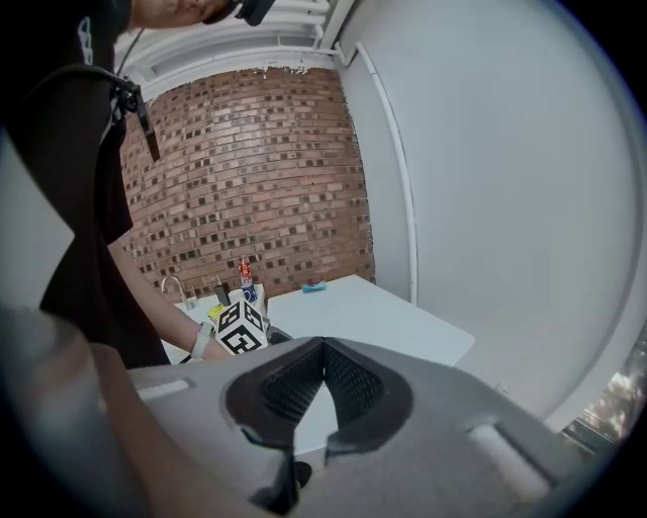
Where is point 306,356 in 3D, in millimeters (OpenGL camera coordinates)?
(-11, -62, -86)

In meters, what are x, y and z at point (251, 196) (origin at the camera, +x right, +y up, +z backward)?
(-0.452, 0.376, -0.848)

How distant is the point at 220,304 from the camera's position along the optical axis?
688 millimetres

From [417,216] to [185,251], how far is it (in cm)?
135.8

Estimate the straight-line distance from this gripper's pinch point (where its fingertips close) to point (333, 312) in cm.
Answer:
58.2

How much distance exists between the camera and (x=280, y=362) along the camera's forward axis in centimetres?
7.1

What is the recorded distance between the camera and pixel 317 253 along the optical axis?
1.032 meters

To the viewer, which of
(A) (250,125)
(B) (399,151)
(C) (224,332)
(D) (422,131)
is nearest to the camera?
(C) (224,332)

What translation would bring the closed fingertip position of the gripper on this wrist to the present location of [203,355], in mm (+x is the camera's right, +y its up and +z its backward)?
(-208, -119, -95)

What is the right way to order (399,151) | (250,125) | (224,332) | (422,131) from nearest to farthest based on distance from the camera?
(224,332), (422,131), (399,151), (250,125)

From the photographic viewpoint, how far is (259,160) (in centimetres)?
82.0

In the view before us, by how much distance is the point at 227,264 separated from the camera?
0.870 meters

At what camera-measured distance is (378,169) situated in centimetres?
86.9

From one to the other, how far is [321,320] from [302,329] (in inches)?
3.53

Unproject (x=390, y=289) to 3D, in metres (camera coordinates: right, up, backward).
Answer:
(0.469, -0.226, -1.037)

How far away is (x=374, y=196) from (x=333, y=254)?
0.494m

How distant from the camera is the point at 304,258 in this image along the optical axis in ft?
3.324

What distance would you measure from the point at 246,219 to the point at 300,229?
0.347m

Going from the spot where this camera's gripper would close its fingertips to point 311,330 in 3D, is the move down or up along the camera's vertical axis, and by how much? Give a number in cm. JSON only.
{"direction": "down", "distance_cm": 22.5}

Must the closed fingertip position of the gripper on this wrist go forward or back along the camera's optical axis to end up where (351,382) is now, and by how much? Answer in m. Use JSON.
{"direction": "back", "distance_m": 0.038}

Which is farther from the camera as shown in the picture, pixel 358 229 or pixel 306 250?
pixel 358 229

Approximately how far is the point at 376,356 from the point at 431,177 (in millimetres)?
777

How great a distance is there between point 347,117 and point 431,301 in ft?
4.527

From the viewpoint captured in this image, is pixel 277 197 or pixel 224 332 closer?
pixel 224 332

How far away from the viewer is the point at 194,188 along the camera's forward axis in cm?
72.7

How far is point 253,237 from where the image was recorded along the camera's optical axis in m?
0.894

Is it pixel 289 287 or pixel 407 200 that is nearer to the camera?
pixel 407 200
